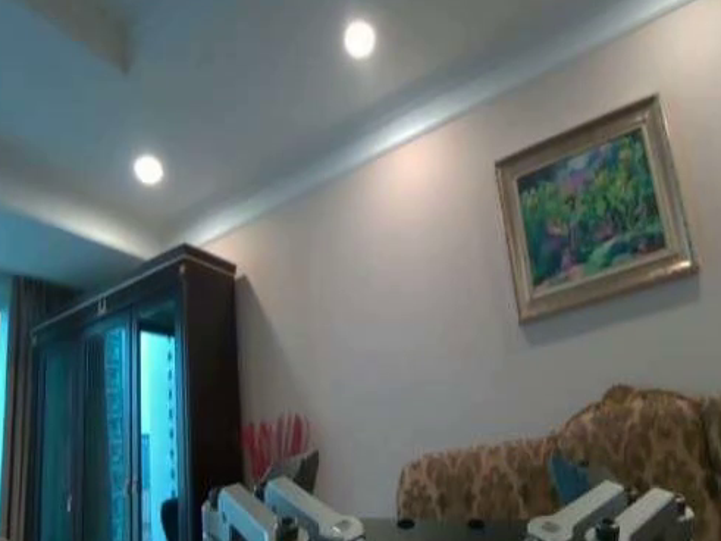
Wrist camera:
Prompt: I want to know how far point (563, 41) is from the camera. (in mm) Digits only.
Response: 2408

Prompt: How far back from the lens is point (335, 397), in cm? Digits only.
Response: 274.5

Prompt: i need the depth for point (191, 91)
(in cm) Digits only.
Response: 269.8

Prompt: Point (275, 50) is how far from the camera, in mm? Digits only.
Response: 2535

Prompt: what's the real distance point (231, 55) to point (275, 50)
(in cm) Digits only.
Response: 21.8

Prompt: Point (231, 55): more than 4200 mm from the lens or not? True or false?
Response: False.

